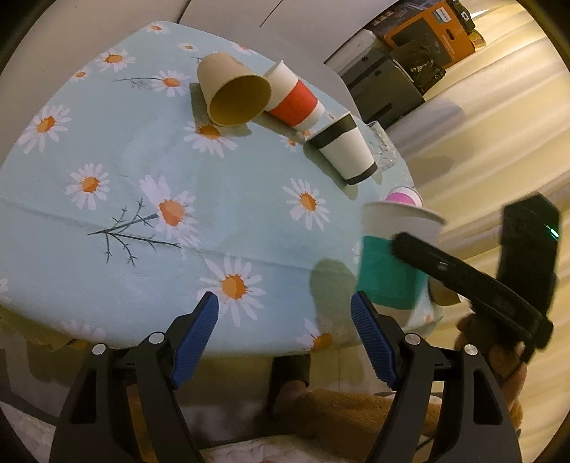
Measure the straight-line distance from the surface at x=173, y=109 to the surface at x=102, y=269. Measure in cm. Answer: 17.2
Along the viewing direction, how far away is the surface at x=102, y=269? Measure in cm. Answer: 10.7
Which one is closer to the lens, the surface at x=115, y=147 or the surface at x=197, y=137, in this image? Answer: surface at x=115, y=147
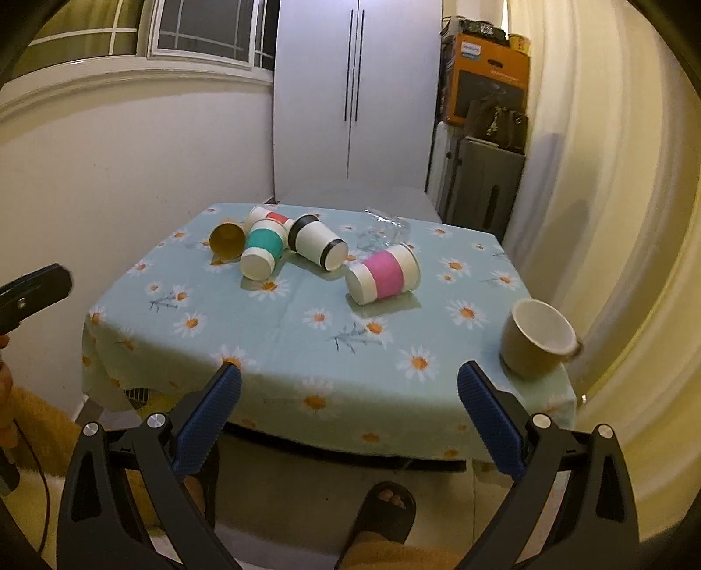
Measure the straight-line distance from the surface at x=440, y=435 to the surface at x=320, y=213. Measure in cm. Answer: 55.6
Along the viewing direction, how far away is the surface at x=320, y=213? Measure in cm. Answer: 65.5
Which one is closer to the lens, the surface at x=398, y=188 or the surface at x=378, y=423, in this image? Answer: surface at x=378, y=423
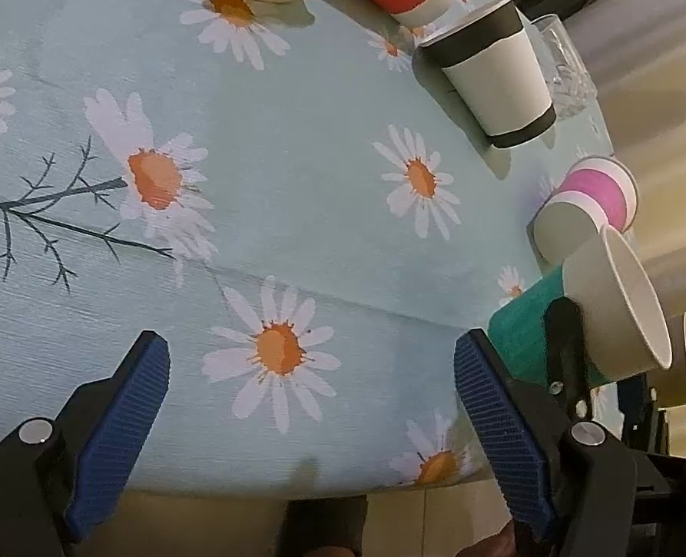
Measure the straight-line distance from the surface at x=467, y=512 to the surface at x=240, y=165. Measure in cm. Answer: 90.8
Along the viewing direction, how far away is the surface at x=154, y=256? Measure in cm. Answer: 14.8
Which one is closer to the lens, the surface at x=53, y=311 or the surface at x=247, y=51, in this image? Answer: surface at x=53, y=311
